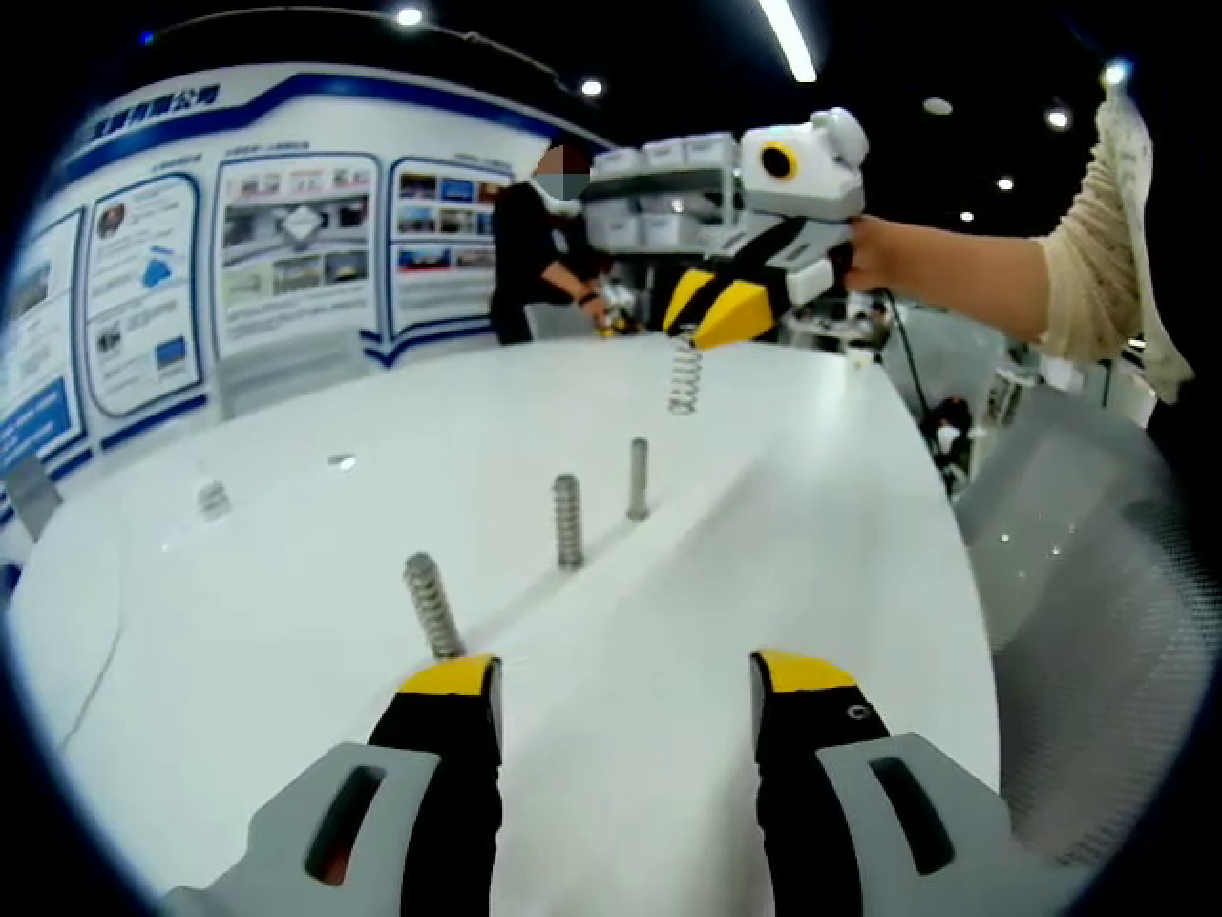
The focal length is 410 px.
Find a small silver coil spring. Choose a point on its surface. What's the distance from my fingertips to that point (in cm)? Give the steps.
Where the fingertips would meet: at (628, 657), depth ≈ 11.6 cm
Small silver coil spring: at (684, 371), depth ≈ 22.0 cm
Ahead = object depth - fingertip depth = 22.0 - 11.6 = 10.4 cm
Right of the fingertips ≈ 3.4 cm
Down from the fingertips ≈ -11.2 cm
Straight-line distance = sqrt(ahead^2 + right^2 + down^2) = sqrt(10.4^2 + 3.4^2 + (-11.2)^2) = 15.7 cm
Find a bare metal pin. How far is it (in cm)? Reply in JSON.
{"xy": [638, 486], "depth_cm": 28.3}
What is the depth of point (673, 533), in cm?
27.5
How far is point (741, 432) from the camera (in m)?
0.476
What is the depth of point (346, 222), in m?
1.426
